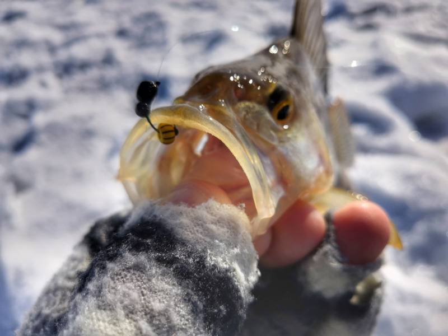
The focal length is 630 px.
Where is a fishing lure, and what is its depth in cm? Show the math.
Pixel: (145, 111)
Endpoints: (140, 83), (169, 144)
Apparent span = √((169 − 140)² + (144 − 83)²) = 68 px
True span ≈ 1.8 cm
Depth = focal length × true span / apparent span = 630 × 1.8 / 68 = 16.7 cm
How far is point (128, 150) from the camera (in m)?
0.181
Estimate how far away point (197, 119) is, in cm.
15.8
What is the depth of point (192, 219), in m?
0.159
